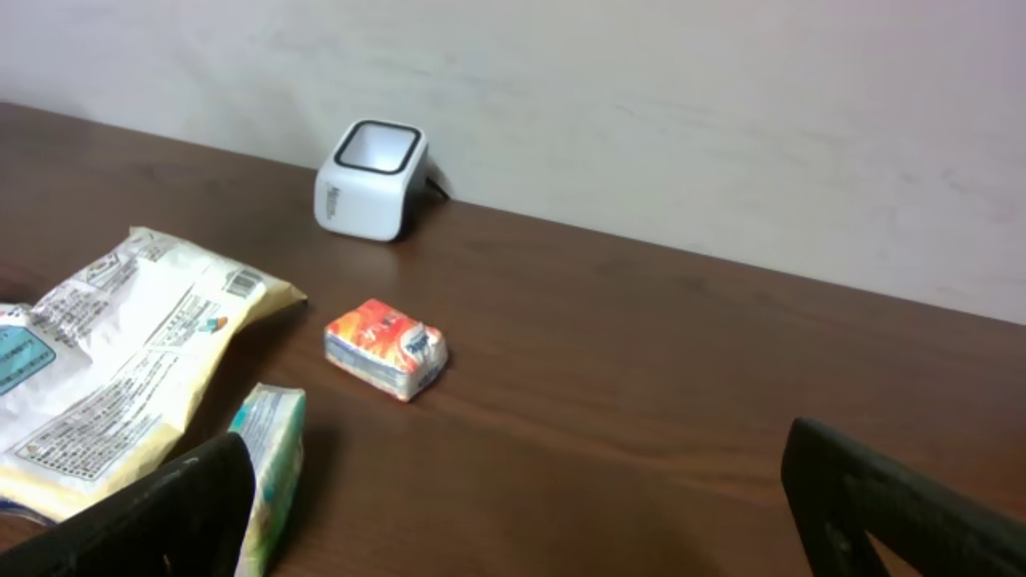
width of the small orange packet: 5.2 centimeters
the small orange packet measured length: 8.0 centimeters
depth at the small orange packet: 33.3 centimeters
